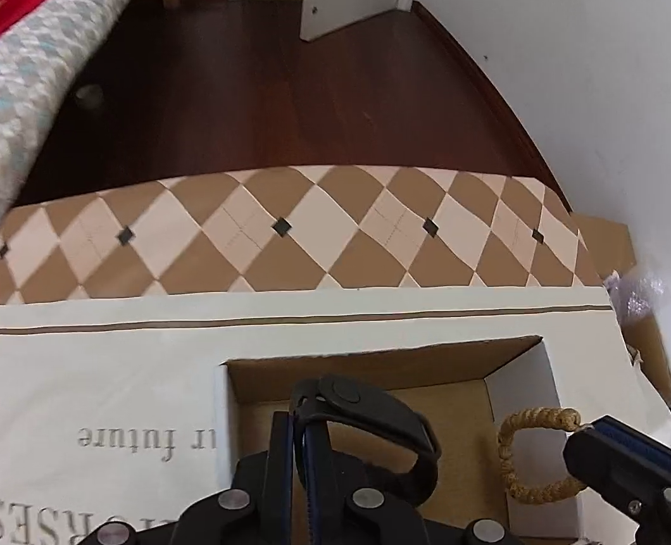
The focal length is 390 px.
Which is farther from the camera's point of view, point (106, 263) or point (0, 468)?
point (106, 263)

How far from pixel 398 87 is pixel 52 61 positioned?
1.104 m

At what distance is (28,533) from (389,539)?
24.3cm

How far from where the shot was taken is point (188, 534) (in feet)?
0.195

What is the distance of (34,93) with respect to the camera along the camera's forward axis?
14.83 inches

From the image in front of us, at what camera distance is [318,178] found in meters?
0.320

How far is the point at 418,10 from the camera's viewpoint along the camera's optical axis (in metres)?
1.692

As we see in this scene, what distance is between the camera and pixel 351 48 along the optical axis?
1365 mm

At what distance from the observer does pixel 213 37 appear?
130.0 cm

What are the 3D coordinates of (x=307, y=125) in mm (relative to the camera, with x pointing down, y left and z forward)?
(-423, 72, 1053)

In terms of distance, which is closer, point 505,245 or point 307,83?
point 505,245

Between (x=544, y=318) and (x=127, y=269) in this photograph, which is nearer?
(x=127, y=269)

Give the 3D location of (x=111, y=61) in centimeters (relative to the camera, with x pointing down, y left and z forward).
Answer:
(-84.9, 81.9, 115.4)

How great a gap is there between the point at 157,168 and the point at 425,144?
75.1cm

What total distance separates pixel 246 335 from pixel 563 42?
4.001 feet

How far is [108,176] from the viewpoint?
2.818 ft

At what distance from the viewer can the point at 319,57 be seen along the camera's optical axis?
1.282 meters

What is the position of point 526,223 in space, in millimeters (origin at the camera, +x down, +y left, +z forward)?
(-52, -187, 346)

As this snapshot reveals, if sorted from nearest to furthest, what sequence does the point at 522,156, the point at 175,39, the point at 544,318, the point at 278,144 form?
1. the point at 544,318
2. the point at 278,144
3. the point at 522,156
4. the point at 175,39

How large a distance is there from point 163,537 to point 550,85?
1.320m

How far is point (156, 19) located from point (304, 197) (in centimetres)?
174.4

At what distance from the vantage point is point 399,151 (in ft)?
3.479

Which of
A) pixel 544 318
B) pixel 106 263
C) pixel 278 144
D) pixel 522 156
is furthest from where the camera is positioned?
pixel 522 156
